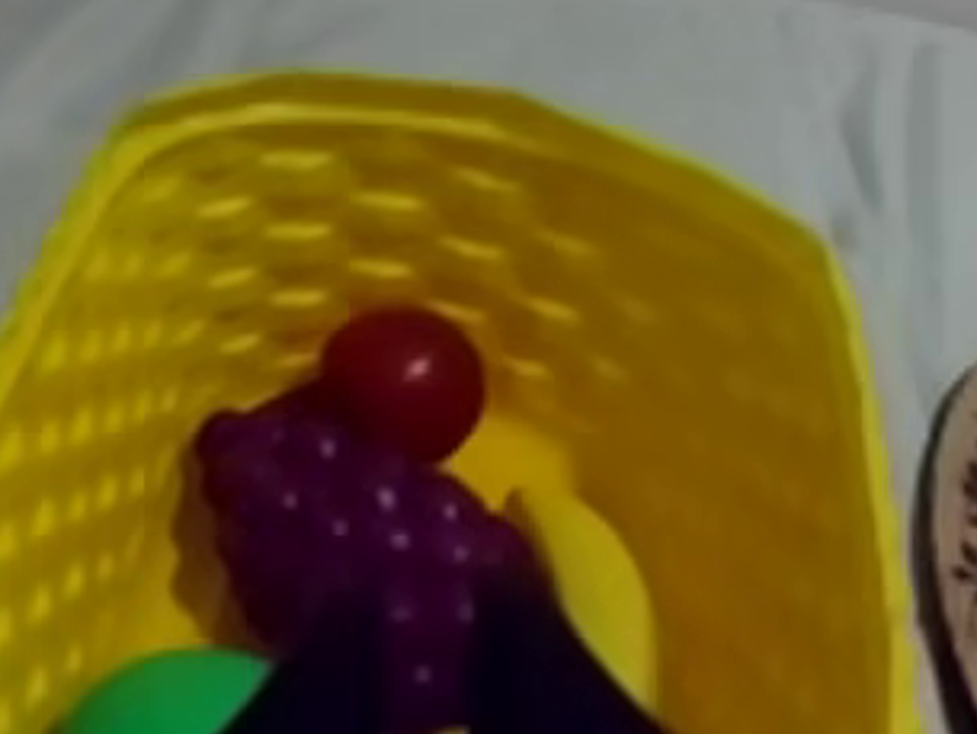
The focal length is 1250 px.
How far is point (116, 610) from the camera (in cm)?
30.9
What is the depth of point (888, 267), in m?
0.47
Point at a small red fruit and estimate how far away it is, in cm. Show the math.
Pixel: (402, 379)
Edge pixels: (341, 327), (475, 427)
Size in the image = √((475 - 341)² + (427 - 327)²) = 167 px
Physical size ≈ 4.7 cm
Distance = focal length · physical size / size in the image = 1250 · 4.7 / 167 = 35.2 cm
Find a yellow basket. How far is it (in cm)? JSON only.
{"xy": [738, 357], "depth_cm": 32.1}
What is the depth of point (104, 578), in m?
0.30
